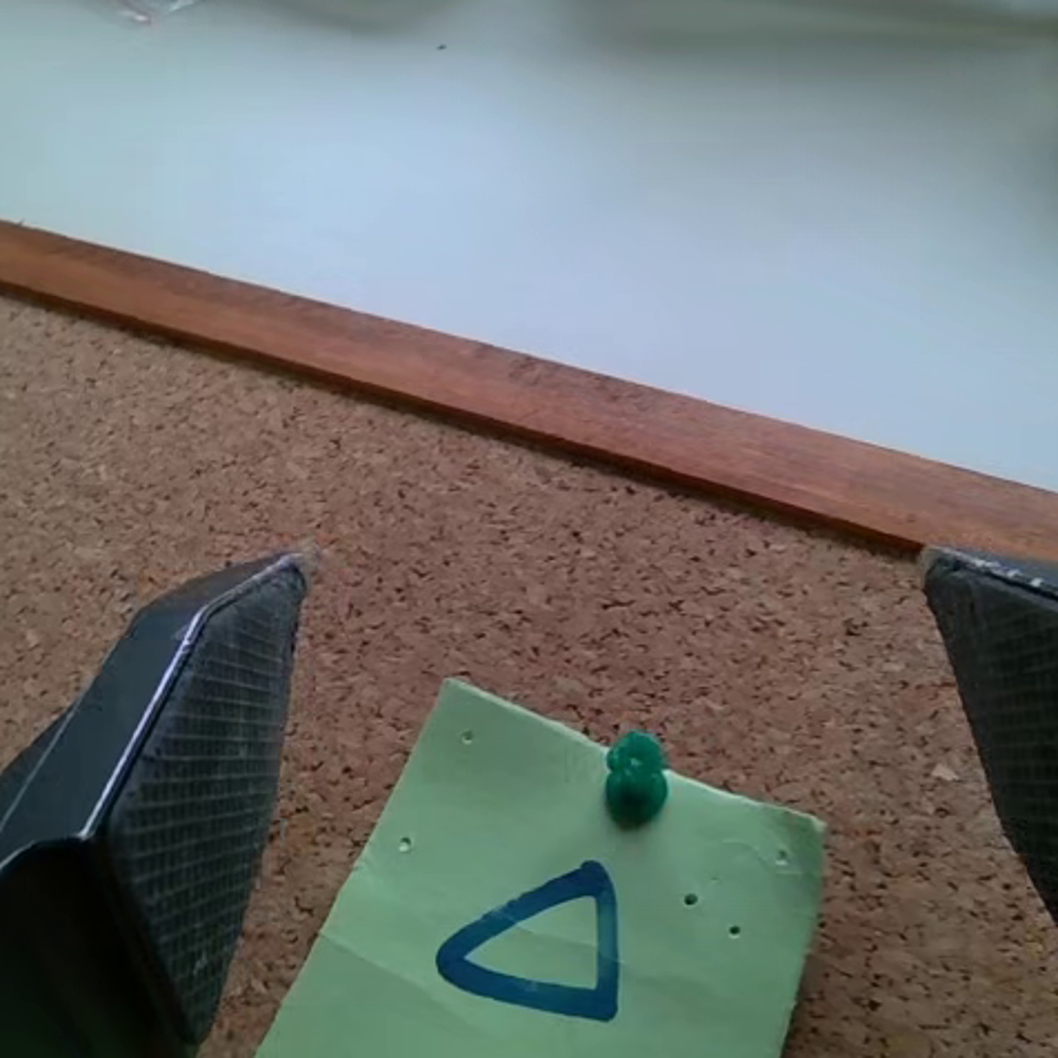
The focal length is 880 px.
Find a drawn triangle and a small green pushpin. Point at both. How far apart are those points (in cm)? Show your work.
Drawn triangle: at (563, 956), depth ≈ 10.4 cm
Small green pushpin: at (634, 781), depth ≈ 11.1 cm
Gap in the image plane ≈ 2.2 cm
Depth gap = 11.1 − 10.4 = 0.7 cm
Total distance = √(gap in the image plane² + depth gap²) = √(2.2² + 0.7²) = 2.3 cm
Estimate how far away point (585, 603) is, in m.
0.135
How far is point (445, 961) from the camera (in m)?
0.105
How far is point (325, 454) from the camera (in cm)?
15.5
